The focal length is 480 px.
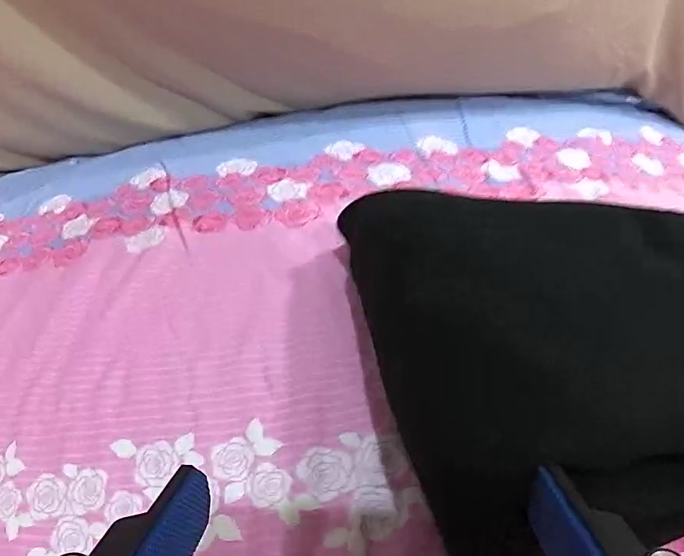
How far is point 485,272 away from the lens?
221 millimetres

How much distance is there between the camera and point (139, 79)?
43.6cm

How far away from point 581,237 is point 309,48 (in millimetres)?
312

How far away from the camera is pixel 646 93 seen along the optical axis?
51.2cm

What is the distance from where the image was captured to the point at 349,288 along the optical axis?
0.302m

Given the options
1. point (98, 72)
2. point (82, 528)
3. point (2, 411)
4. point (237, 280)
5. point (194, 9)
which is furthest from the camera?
point (98, 72)

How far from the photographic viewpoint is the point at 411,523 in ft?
0.597

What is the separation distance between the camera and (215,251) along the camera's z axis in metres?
0.340

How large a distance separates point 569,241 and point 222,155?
1.151 feet

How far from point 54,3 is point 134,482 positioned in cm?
42.9

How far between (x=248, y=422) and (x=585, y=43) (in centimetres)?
50.5

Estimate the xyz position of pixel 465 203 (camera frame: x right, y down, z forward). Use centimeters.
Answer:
(7.2, -4.5, 27.2)

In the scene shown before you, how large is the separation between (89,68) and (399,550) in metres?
0.501

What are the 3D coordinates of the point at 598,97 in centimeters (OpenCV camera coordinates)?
(33.2, -24.9, 53.6)

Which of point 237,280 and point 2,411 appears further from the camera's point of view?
point 237,280

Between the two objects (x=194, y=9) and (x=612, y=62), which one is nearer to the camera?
(x=194, y=9)

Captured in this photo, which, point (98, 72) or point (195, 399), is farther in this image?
point (98, 72)

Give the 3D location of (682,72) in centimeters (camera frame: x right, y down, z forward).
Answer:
(42.6, -28.3, 45.9)

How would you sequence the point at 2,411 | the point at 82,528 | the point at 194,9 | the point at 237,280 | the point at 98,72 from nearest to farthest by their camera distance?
the point at 82,528 → the point at 2,411 → the point at 237,280 → the point at 194,9 → the point at 98,72

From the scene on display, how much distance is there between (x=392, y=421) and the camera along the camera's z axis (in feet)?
0.737

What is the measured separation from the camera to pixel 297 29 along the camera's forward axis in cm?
39.9

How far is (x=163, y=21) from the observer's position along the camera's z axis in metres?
0.377

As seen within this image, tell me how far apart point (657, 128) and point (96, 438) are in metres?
0.683
